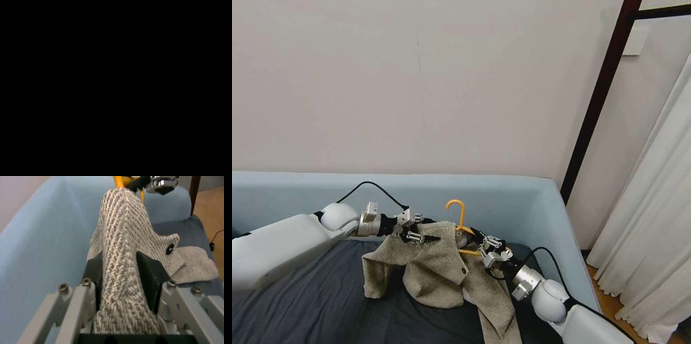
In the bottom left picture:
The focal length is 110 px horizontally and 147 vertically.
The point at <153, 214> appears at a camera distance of 0.57 meters.
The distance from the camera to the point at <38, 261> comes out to 0.43 meters.
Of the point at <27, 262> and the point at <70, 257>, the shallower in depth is the point at <27, 262>.
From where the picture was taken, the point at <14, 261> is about 0.36 meters away.
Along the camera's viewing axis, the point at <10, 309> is 0.34 meters out.
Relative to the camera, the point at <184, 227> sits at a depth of 0.56 meters.
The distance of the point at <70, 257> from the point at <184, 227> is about 0.58 meters.
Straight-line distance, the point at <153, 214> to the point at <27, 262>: 0.57 meters.
